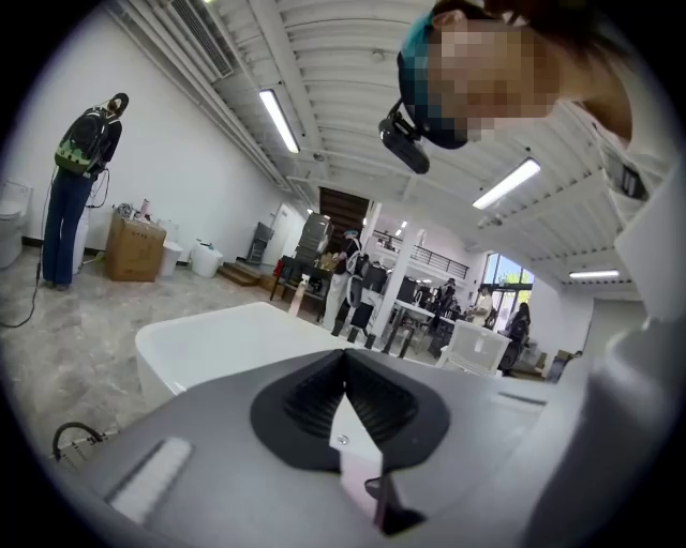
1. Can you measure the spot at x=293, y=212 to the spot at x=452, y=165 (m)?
Best guess: 4.53m.
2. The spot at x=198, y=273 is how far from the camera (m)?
I'd say 2.17m.
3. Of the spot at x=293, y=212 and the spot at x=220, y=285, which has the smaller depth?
The spot at x=220, y=285, it seems.
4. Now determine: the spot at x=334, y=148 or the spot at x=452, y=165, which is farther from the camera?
The spot at x=334, y=148 is more distant.
